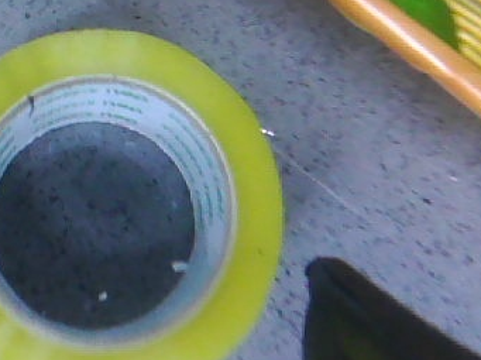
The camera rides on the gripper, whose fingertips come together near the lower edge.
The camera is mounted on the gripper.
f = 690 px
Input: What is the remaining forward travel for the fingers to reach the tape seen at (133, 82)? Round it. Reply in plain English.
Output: The tape is 0.11 m ahead.
